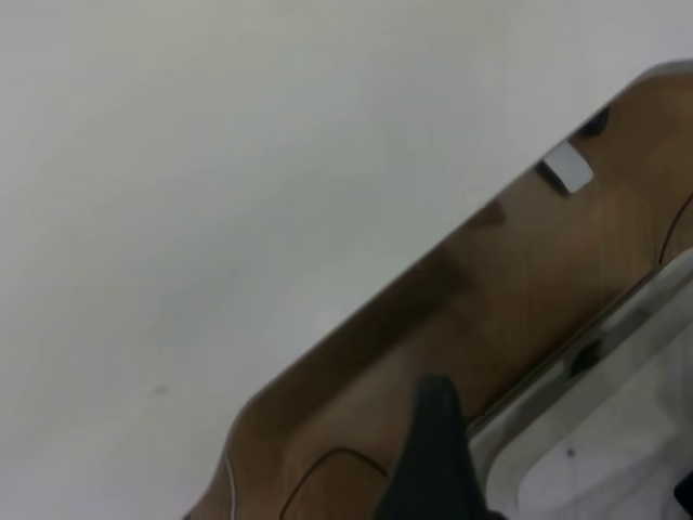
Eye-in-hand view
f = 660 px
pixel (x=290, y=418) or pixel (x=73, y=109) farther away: Pixel (x=290, y=418).
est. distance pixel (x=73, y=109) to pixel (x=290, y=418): 68.5 centimeters.
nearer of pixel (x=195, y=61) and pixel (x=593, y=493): Pixel (x=195, y=61).
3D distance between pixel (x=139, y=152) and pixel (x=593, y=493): 67.6 centimeters.
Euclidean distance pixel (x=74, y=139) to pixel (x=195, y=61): 8.6 centimeters.
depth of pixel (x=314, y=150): 39.2 centimeters.
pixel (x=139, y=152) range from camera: 39.1 centimeters.
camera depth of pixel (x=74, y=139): 39.4 centimeters.
